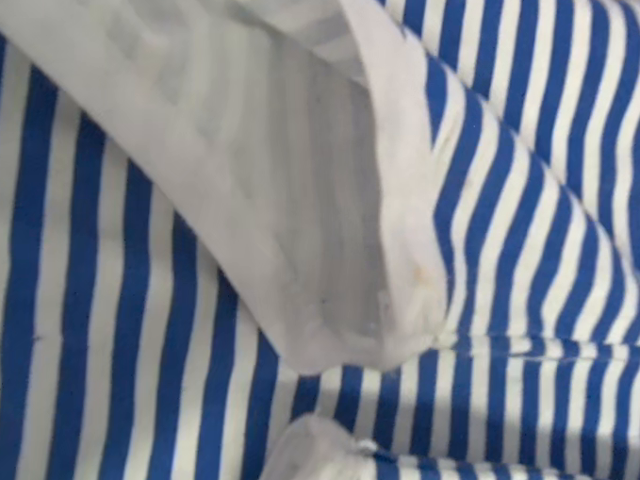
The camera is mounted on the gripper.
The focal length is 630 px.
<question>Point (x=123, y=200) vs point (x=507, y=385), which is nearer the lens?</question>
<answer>Point (x=123, y=200)</answer>
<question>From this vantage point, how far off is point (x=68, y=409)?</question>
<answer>12.8 centimetres</answer>
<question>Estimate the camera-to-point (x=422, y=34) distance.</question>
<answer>13.9 centimetres</answer>
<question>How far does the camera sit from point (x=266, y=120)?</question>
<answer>13.3 centimetres</answer>
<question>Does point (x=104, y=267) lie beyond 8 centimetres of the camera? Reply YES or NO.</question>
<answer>YES</answer>
